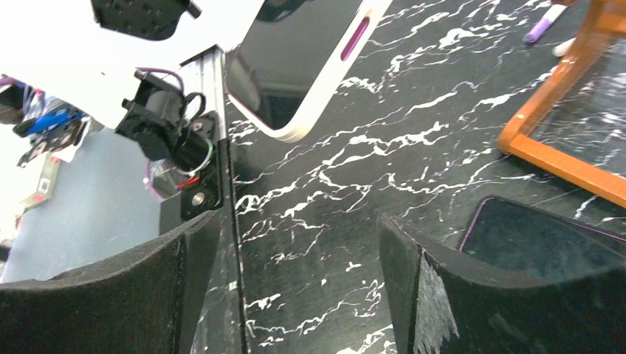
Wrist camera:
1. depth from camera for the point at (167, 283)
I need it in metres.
Its depth is about 0.095m.
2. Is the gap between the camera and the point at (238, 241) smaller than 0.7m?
Yep.
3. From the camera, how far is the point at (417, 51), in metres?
Its depth is about 0.437m.
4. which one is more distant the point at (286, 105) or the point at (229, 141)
Probably the point at (229, 141).
